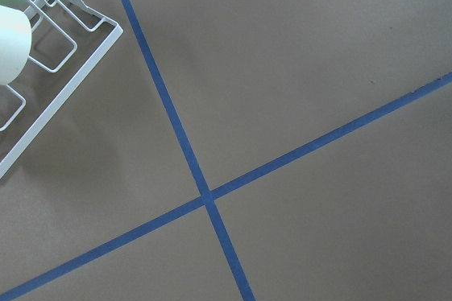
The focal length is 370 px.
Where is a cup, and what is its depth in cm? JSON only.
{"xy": [14, 23], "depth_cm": 34.7}
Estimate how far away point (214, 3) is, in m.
0.46
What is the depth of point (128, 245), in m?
0.36
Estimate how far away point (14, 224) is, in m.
0.38
